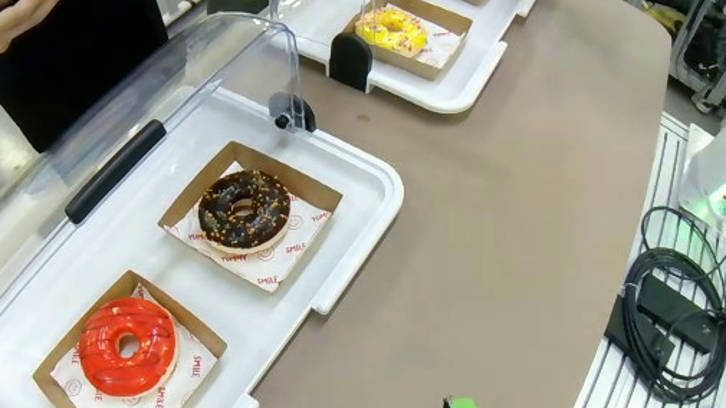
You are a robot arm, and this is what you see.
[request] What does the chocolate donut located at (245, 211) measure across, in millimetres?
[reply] Around 91mm across.
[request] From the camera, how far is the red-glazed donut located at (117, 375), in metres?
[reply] Somewhere near 0.437m.
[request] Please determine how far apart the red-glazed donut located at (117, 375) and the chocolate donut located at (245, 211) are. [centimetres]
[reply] About 20.2cm.
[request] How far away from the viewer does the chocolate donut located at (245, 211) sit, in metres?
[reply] The camera is 0.516m from the chocolate donut located at (245, 211).
